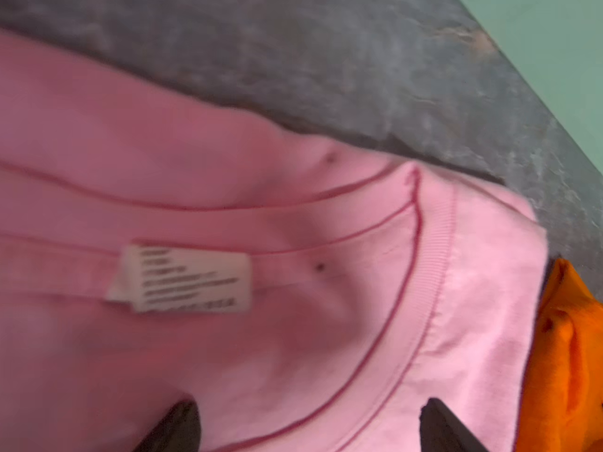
Looking at this frame, should the TCP go left to align with the pink tee at (32, 160)? Answer: yep
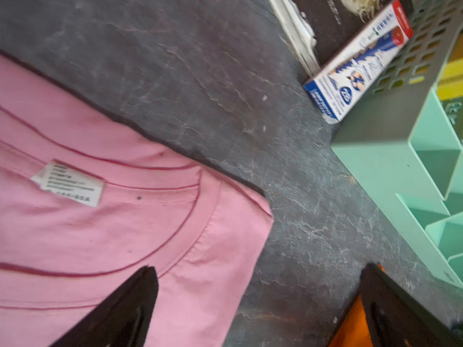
Looking at this frame, should the TCP go left to align with the organizer at (397, 145)? Answer: nope
